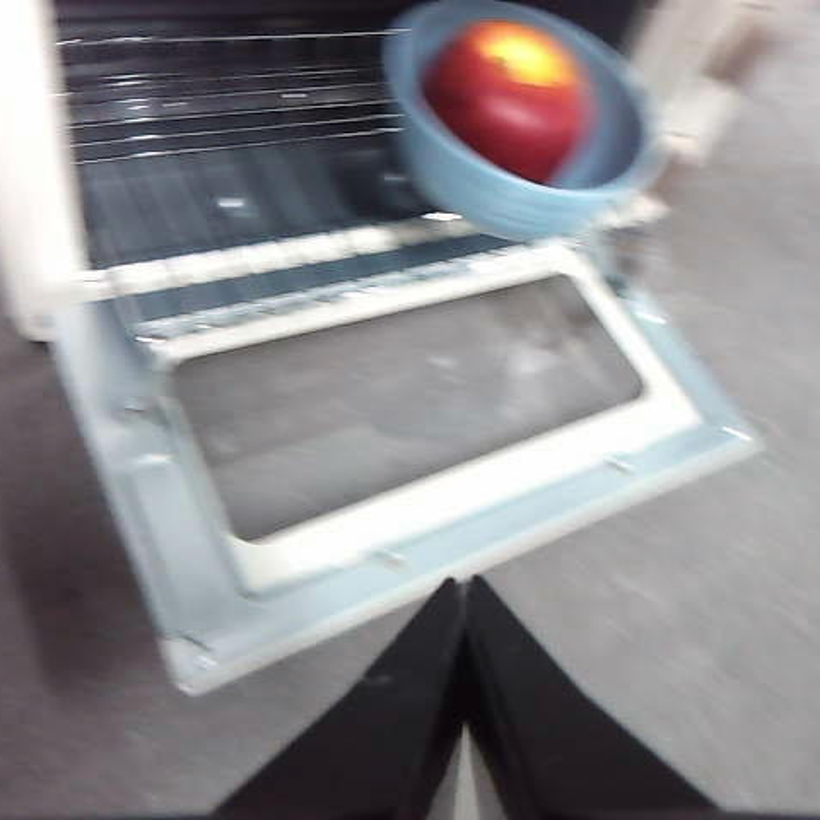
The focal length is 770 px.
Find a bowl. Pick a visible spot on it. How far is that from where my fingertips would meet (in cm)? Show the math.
Where the fingertips would meet: pixel (471, 597), depth ≈ 12.3 cm
Bowl: pixel (487, 190), depth ≈ 33.1 cm
Forward = object depth - fingertip depth = 33.1 - 12.3 = 20.8 cm
Right of the fingertips ≈ 0.8 cm
Down from the fingertips ≈ -12.4 cm
Total distance = sqrt(forward^2 + right^2 + down^2) = sqrt(20.8^2 + 0.8^2 + (-12.4)^2) = 24.2 cm
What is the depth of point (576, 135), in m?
0.368
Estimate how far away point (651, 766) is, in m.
0.070
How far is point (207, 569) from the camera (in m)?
0.281
